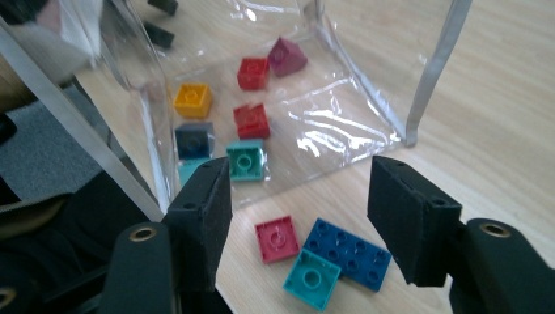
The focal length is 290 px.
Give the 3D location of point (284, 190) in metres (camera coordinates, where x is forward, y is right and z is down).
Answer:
(0.263, 0.007, 0.031)

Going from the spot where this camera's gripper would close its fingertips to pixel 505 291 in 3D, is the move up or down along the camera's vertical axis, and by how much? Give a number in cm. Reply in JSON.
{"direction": "down", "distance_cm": 1.7}

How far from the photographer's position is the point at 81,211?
0.332 metres

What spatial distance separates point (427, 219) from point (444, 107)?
26.8 cm

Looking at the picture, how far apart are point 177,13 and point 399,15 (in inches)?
12.86

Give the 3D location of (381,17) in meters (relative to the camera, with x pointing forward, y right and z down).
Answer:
(0.380, 0.140, -0.187)

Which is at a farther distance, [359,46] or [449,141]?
[359,46]

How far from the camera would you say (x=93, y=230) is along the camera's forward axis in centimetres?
31.8

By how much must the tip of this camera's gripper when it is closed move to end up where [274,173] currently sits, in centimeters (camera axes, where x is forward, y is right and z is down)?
(16.1, -1.2, 0.9)

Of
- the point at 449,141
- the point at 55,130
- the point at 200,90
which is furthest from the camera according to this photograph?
the point at 55,130

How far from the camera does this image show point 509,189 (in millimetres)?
242

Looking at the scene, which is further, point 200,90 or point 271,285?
point 200,90

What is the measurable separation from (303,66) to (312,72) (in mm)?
13

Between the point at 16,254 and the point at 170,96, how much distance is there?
0.731 ft

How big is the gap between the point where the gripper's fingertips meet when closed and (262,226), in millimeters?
136

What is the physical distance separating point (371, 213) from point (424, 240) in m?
0.035

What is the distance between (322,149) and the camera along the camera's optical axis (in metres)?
0.282

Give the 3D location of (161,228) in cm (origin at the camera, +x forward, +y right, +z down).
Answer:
(6.9, -2.8, 1.7)

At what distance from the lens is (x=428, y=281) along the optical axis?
0.075m

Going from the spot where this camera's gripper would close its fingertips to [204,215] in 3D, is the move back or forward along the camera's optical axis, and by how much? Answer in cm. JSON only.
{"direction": "back", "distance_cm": 4.1}

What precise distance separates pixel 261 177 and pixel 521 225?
0.217m

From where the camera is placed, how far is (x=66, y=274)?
269mm

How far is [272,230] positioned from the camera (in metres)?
0.235

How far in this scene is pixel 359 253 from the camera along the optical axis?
217mm

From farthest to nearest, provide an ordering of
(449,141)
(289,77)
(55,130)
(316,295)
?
(55,130) → (289,77) → (449,141) → (316,295)

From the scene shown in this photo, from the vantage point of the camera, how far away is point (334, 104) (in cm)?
31.0
